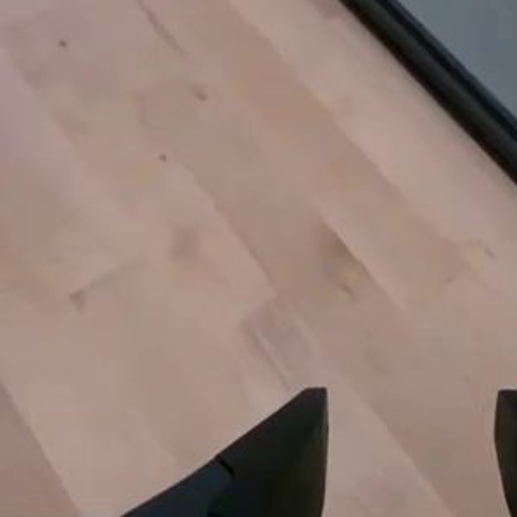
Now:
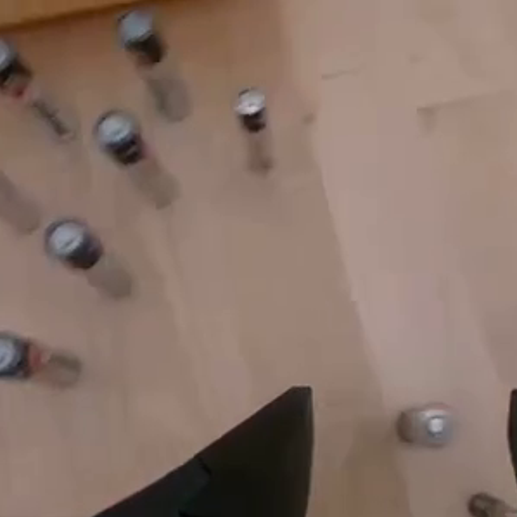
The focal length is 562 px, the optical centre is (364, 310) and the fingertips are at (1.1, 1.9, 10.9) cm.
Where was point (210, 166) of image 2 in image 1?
out of view
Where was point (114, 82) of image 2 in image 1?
out of view
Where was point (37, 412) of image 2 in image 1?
out of view
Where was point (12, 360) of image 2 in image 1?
out of view
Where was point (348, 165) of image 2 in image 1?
[20, 361]
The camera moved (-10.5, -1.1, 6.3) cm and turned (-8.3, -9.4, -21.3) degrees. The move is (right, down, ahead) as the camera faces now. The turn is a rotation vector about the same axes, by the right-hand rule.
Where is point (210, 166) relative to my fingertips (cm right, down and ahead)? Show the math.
Same point in image 1: out of view, so can't triangulate
Depth: about 22.3 cm
Right of the camera = (x - centre x) * depth / focal length = (210 - 364) * 22.3 / 562 = -6.1 cm
Down from the camera = (y - centre y) * depth / focal length = (166 - 310) * 22.3 / 562 = -5.7 cm
From the fingertips = (right, down, depth) - fingertips = (-6.1, -5.7, 22.3) - (1.1, 1.9, 10.9) = (-7.2, -7.6, 11.4) cm
Would the fingertips close on that exact spot? no
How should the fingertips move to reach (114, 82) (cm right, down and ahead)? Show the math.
Same point in image 1: out of view, so can't triangulate
Depth: about 22.8 cm
Right of the camera: about -10.3 cm
Down from the camera: about -9.4 cm
From the fingertips = (right, down, depth) - fingertips = (-10.3, -9.4, 22.8) - (1.1, 1.9, 10.9) = (-11.4, -11.3, 11.9) cm
Would the fingertips close on that exact spot? no
